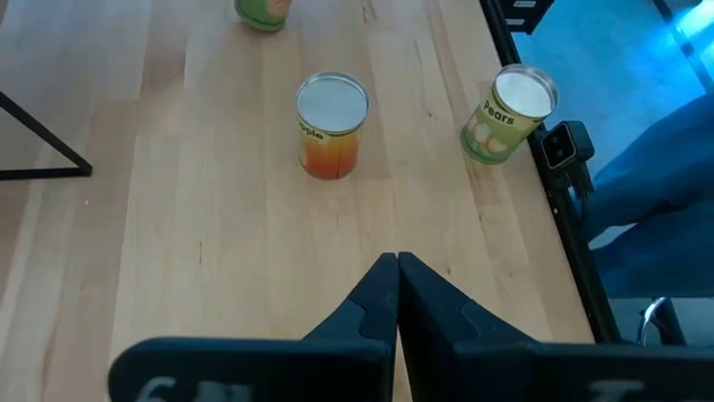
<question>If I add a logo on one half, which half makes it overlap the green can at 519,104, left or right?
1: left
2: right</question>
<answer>2</answer>
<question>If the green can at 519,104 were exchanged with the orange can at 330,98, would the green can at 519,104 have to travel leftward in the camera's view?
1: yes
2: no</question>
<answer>1</answer>
